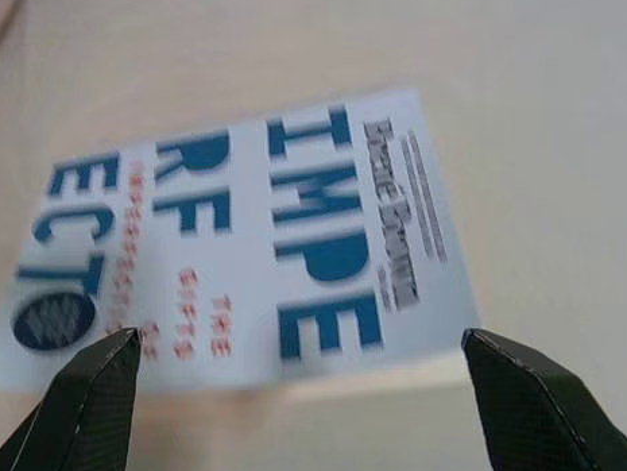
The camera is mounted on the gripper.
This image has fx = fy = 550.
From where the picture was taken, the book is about 10 inches away.
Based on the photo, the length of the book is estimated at 9 inches.
